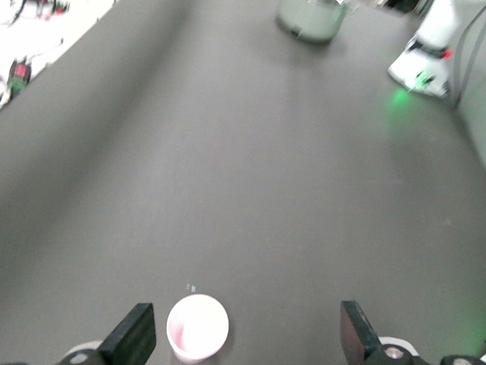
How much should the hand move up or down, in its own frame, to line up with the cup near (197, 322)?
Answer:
Down 122 millimeters.
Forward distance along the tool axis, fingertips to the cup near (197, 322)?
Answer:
256 millimeters.
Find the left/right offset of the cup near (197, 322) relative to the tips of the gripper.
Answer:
Left 87 millimeters.
